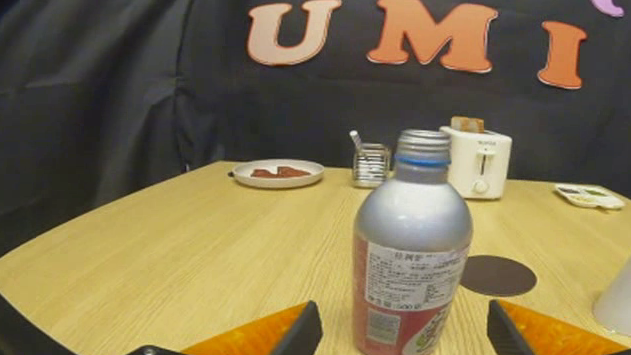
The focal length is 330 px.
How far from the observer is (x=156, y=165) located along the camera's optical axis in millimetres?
965

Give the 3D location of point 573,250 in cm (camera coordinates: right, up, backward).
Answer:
(31.7, -10.5, -30.7)

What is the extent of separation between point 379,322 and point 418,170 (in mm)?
101

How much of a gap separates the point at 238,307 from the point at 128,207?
0.390 meters

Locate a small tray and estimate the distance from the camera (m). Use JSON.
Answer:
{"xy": [589, 195], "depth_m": 0.522}

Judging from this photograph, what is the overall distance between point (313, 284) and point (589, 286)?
279 mm

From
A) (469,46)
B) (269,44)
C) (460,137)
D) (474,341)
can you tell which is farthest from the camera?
(269,44)

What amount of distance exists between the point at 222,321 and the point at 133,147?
86.7cm

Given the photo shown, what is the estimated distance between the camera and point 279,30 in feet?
2.740

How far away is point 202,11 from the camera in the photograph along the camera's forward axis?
34.40 inches

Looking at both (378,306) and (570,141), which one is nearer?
(378,306)

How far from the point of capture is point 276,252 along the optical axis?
1.179 ft

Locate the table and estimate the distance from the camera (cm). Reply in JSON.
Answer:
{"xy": [168, 261], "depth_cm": 33.1}

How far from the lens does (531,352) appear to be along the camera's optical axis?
73 millimetres

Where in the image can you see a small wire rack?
(370,165)

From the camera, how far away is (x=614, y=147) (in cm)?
57.5

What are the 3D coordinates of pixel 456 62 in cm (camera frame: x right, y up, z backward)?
(32.4, 32.8, -69.7)

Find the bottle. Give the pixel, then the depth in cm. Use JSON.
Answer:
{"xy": [410, 252], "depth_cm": 14.2}

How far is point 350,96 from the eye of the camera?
815mm

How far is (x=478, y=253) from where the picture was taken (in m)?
0.332

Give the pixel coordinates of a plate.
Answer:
(278, 173)

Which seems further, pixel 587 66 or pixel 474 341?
pixel 587 66

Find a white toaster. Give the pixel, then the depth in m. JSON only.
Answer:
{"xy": [476, 161], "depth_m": 0.521}
